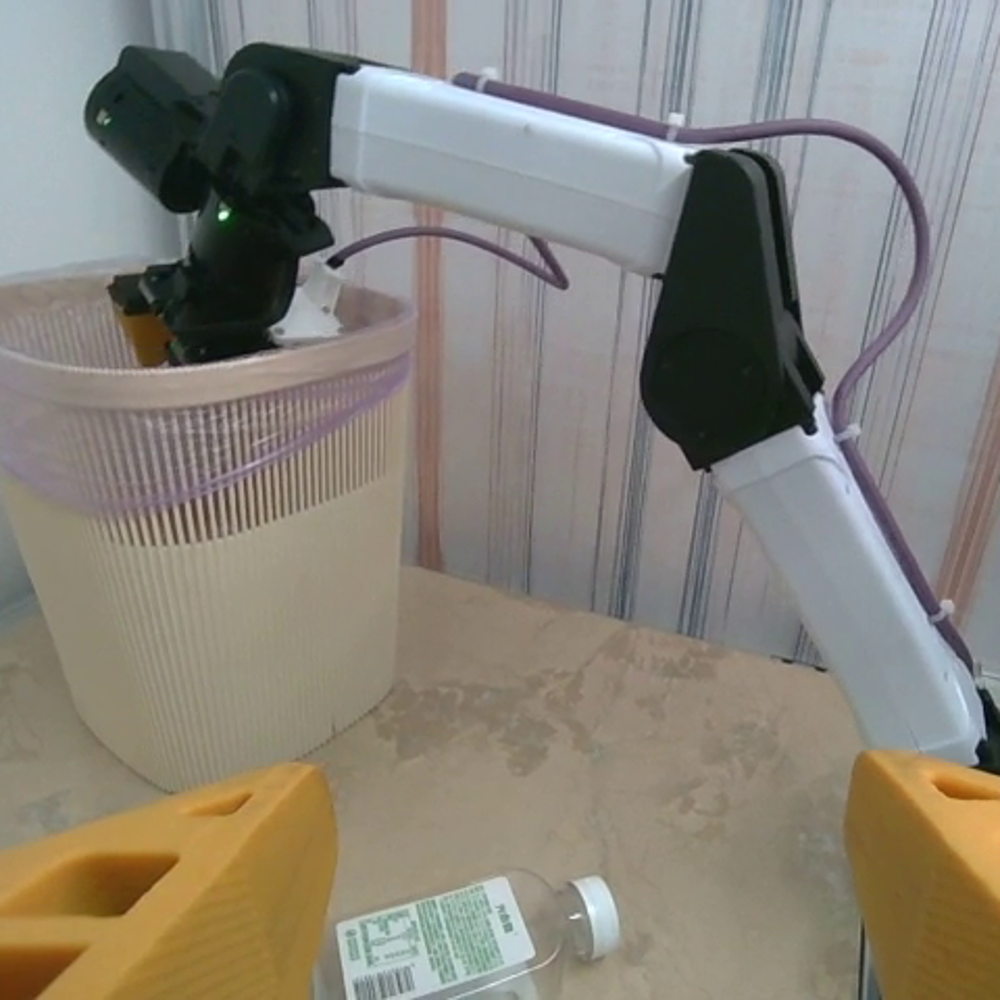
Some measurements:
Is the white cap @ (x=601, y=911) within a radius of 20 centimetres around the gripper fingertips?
no
